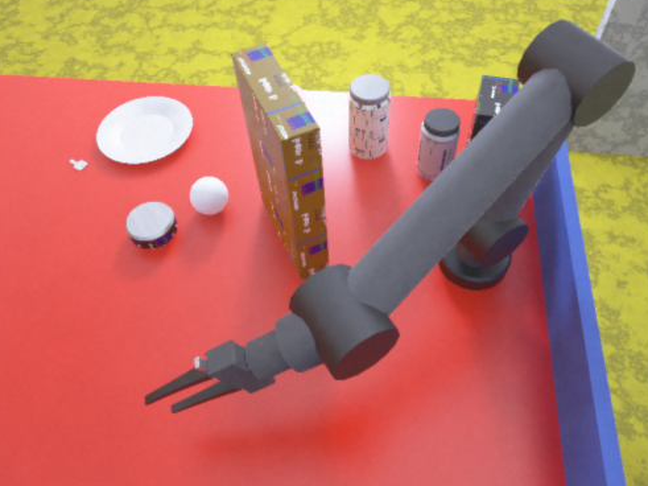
Let me know the depth of pixel (x=178, y=460). 75.5 centimeters
What is the Euclidean distance between pixel (x=178, y=460) and the plate at (x=144, y=130)? 67.1 centimeters
how far is the ball at (x=209, y=196) from the jar at (x=437, y=141) in real life 40.4 centimeters
